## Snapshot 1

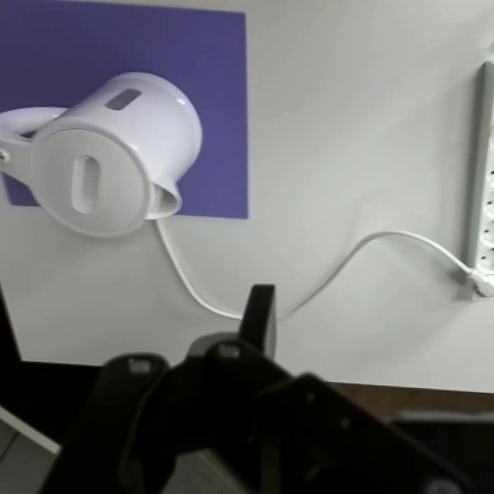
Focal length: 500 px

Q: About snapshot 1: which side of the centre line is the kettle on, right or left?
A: left
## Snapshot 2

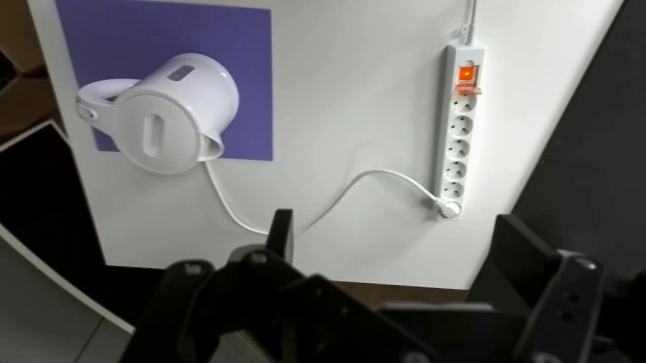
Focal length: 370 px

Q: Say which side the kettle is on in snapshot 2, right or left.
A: left
